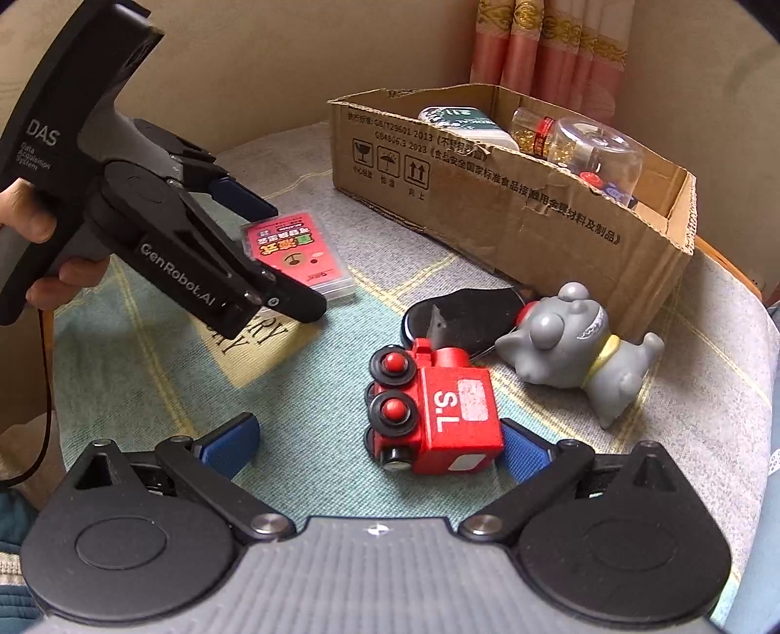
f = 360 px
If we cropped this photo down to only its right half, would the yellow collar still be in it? Yes
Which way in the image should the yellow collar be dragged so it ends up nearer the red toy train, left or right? Left
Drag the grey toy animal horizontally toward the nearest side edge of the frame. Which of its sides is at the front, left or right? Right
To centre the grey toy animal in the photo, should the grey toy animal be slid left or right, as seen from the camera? Left
